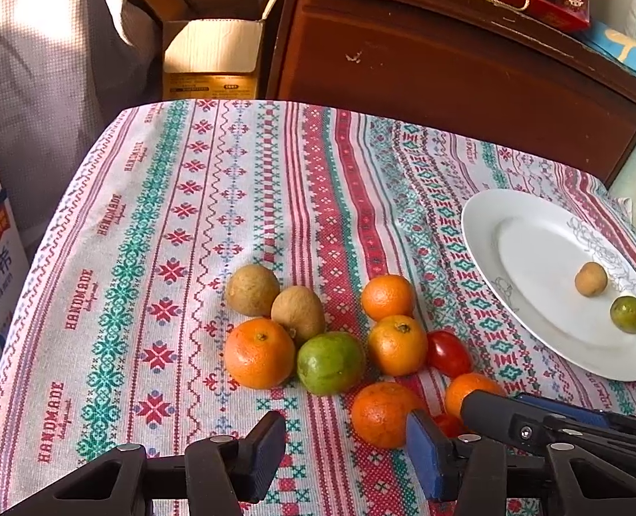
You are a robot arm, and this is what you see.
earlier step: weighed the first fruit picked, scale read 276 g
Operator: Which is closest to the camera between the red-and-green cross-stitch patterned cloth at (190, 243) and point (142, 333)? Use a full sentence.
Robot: Between point (142, 333) and the red-and-green cross-stitch patterned cloth at (190, 243), the nearer to the camera turns out to be point (142, 333).
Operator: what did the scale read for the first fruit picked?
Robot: the scale read 276 g.
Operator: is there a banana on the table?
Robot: no, there's no banana on the table.
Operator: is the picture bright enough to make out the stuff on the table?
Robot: yes, it's well lit and everything on the table is easy to see.
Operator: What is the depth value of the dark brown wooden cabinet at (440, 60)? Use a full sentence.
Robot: Along the camera's viewing axis, the dark brown wooden cabinet at (440, 60) is 38.0 centimeters out.
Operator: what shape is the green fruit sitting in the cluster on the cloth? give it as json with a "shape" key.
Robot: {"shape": "round"}
